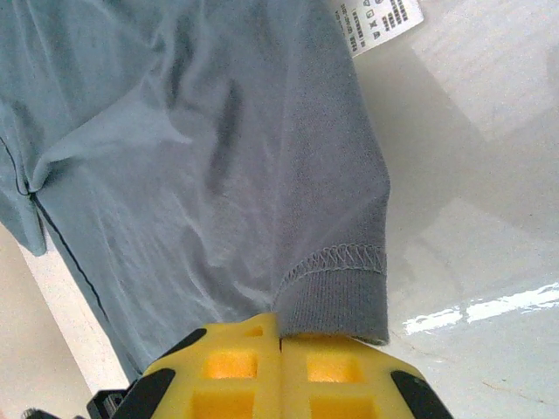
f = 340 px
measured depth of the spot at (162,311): 13.2 inches
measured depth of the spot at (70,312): 23.1 inches
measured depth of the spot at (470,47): 4.7 inches
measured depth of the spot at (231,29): 7.0 inches
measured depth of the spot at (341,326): 2.8 inches
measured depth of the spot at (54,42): 12.6 inches
